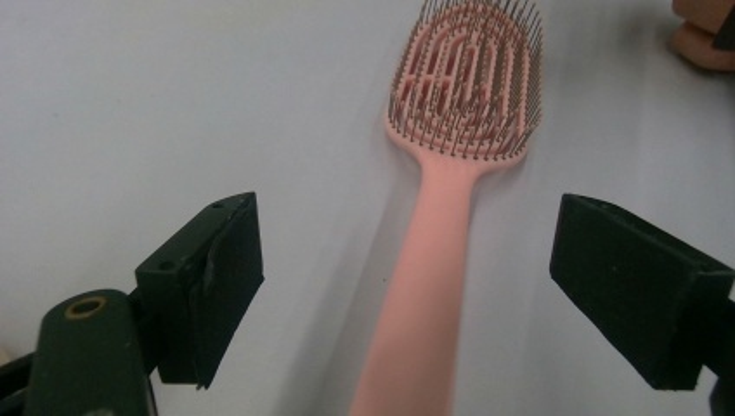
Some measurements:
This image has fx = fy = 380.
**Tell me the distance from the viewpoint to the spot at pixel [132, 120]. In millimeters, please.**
approximately 194 millimeters

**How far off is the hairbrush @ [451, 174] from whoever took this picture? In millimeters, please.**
approximately 154 millimeters

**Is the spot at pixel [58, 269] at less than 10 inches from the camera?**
yes

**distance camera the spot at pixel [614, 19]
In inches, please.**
approximately 9.4 inches

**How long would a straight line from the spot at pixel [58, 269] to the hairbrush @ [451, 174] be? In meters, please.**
approximately 0.166 meters

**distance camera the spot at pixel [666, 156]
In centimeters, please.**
approximately 18.6 centimeters

